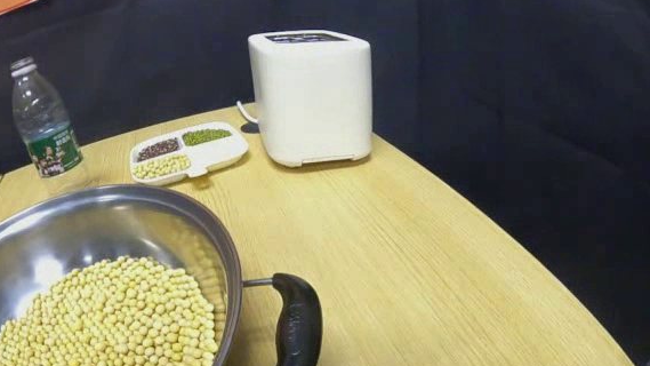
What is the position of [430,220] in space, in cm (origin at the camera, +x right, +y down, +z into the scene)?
(9.7, 3.5, 32.5)

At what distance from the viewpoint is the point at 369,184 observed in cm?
38.3

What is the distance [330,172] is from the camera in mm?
408

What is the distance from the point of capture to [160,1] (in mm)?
582

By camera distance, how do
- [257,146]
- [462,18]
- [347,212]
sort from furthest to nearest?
1. [462,18]
2. [257,146]
3. [347,212]

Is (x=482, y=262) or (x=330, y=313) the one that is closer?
(x=330, y=313)

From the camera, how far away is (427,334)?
212 mm

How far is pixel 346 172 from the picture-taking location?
0.408m

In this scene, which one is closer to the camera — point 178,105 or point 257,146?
point 257,146

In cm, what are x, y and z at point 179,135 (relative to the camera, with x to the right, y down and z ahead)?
(-20.8, -8.6, 50.6)

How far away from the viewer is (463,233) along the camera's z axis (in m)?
0.307

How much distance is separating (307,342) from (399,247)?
0.167 m

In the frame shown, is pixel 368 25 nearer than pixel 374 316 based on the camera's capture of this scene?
No

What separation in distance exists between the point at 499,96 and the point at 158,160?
2.115 feet

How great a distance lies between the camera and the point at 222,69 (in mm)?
689

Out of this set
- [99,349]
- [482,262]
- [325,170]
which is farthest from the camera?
[325,170]

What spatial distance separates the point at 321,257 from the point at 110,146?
0.460m

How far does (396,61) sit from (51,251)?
30.03 inches

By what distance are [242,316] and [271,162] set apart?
24.5cm

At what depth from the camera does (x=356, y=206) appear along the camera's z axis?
13.65 inches

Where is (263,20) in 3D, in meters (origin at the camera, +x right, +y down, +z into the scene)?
(-0.104, -0.383, 0.676)

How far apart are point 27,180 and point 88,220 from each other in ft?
1.219

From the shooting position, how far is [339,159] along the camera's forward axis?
1.339 feet
